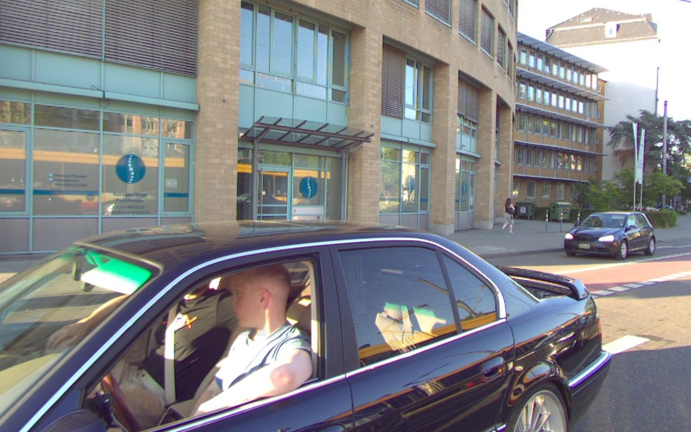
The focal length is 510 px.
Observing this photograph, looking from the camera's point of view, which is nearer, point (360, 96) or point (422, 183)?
point (360, 96)

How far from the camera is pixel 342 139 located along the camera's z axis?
15.9 metres

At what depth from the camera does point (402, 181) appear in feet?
63.5

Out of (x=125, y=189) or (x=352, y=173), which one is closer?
(x=125, y=189)

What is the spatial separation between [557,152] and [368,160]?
138 feet

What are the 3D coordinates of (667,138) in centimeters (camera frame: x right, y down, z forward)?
(3147, -732, 4936)

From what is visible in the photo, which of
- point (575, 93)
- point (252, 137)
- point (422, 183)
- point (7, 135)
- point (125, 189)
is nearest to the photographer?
point (7, 135)

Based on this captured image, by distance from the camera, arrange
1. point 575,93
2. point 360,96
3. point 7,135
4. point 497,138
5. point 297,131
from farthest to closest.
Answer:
point 575,93, point 497,138, point 360,96, point 297,131, point 7,135

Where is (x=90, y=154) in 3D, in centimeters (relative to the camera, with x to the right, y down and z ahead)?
(-595, -140, 1187)

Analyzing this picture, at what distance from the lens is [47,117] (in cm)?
1383

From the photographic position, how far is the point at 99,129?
1461 centimetres

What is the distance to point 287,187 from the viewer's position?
15.3m

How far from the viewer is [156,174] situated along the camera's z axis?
12.8m

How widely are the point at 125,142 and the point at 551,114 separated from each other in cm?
4737

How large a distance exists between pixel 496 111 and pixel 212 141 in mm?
17115

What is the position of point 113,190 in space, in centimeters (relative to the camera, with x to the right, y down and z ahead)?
(-556, -58, 1219)

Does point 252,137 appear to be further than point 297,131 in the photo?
No

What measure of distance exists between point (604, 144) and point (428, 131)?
1926 inches

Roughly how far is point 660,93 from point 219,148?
61936mm

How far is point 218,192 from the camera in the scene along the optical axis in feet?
42.7

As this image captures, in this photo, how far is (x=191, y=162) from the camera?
13.3 m

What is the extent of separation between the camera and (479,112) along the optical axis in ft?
83.2

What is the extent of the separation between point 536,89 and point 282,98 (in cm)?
4085
